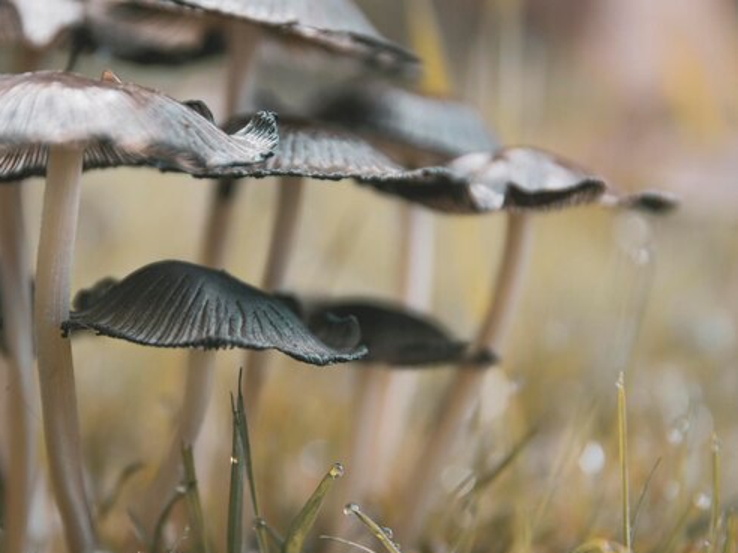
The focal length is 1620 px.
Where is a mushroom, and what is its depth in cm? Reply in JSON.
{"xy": [491, 195], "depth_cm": 18.0}
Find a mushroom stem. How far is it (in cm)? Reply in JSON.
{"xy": [17, 369], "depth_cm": 19.5}
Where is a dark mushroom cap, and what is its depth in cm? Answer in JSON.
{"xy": [69, 120], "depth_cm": 14.6}
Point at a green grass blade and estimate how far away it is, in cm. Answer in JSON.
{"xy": [234, 513], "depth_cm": 16.0}
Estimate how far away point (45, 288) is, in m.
0.166
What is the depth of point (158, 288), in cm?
16.3
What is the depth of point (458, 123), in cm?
20.8
